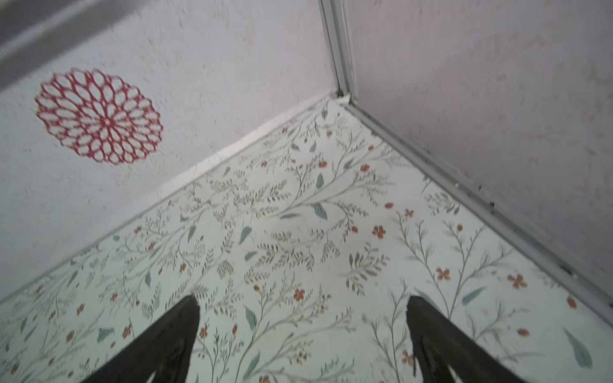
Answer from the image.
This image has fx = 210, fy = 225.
> Estimate the real-world distance between the point at column 222, row 109 and the point at column 558, row 208.
0.545 metres
> Which is at a greater distance from the camera, the point at column 558, row 208 or the point at column 222, row 109?
the point at column 222, row 109
> Length of the straight line joining the point at column 508, row 116 and the point at column 250, row 224?
0.367 metres
> Tell me how far into the scene the point at column 508, row 116 sits, measured from the camera.
0.236 metres
> What's the range from the camera to the point at column 542, row 152?
0.224 metres
> how far between the point at column 347, row 229 and the point at column 542, row 152
0.223 metres
> depth from camera for the point at column 250, row 224
0.364 metres
